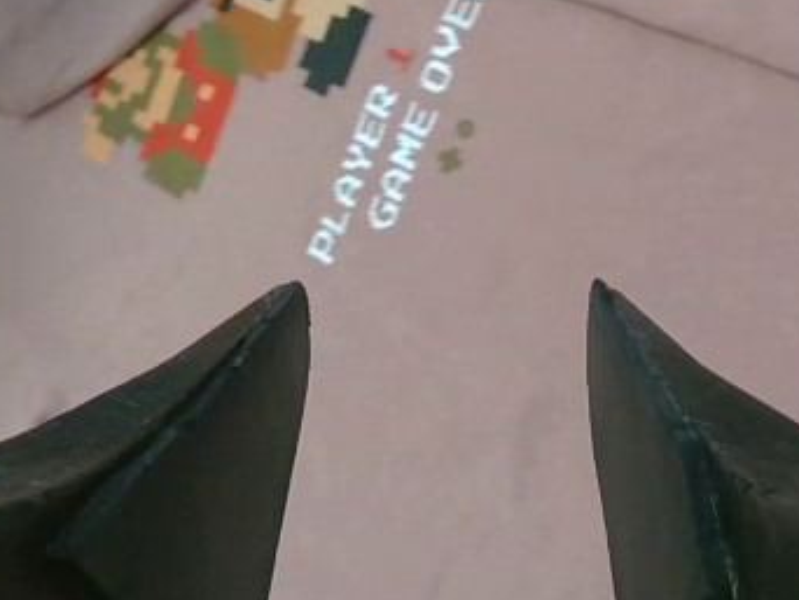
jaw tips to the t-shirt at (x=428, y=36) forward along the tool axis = 0.210m
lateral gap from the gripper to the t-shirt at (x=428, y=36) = 0.016m left
